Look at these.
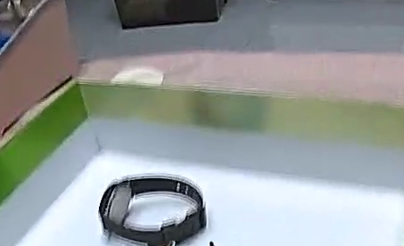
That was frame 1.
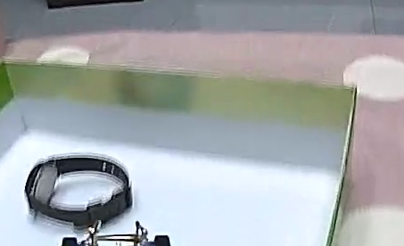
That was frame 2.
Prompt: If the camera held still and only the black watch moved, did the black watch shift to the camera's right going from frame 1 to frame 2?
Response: no

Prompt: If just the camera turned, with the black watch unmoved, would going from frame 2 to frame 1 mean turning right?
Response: no

